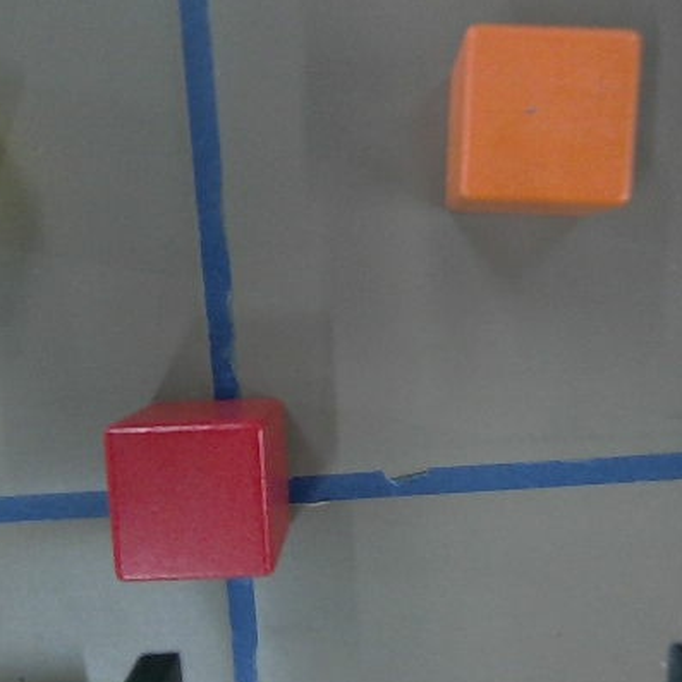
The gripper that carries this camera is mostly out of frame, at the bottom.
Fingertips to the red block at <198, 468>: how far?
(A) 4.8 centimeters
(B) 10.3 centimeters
B
